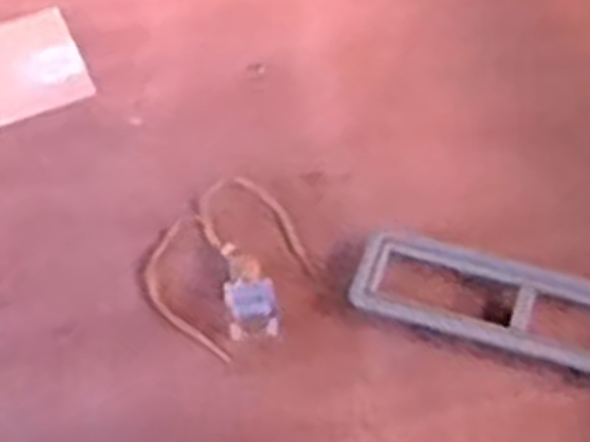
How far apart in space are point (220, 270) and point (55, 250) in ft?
0.388

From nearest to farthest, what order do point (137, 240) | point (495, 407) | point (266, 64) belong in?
point (495, 407)
point (137, 240)
point (266, 64)

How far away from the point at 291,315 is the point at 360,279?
0.051 m

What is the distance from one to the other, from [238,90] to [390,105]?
0.370 feet

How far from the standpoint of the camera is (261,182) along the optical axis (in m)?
0.873

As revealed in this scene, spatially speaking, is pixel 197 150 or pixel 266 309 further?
pixel 197 150

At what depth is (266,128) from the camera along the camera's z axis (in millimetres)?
908

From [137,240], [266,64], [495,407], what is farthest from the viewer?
[266,64]

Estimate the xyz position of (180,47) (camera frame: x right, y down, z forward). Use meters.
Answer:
(-0.089, -0.135, 0.961)

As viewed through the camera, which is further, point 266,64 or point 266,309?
point 266,64

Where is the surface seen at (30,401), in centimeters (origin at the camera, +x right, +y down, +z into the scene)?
(-16.9, 11.6, 78.2)

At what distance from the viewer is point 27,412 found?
2.544 ft

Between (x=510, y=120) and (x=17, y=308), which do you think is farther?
(x=510, y=120)

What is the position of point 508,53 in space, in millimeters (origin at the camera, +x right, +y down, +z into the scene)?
(156, -124, 940)

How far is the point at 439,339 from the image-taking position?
0.794 meters

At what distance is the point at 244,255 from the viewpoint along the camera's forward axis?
0.829 m

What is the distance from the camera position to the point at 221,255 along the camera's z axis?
83.1cm

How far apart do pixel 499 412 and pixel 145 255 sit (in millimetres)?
254

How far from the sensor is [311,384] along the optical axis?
786 mm

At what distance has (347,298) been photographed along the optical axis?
809 mm

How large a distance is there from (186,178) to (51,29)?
0.606ft

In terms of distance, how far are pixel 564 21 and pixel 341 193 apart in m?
0.227

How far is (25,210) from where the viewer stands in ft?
2.835
